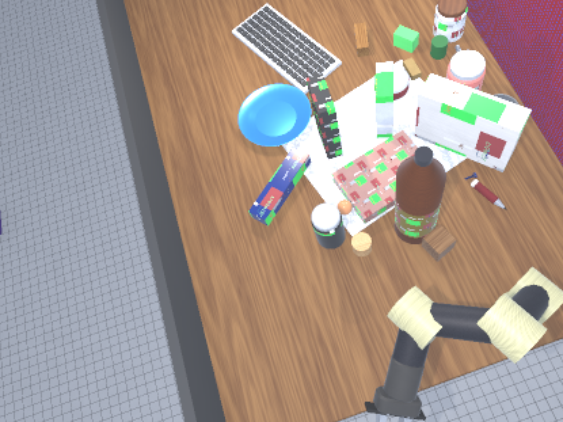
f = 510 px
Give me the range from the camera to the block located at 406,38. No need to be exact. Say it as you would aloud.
one hundred twenty-five centimetres
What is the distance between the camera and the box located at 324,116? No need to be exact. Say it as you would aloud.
one hundred four centimetres
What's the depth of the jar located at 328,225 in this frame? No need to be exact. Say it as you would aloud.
one hundred one centimetres
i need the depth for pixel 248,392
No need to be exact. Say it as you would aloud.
one hundred two centimetres
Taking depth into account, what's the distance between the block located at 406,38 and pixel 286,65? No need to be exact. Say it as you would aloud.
thirty-one centimetres
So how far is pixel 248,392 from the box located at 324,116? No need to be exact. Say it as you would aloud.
fifty-eight centimetres
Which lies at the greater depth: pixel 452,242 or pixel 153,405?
pixel 153,405
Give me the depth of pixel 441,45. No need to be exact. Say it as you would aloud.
one hundred twenty-two centimetres
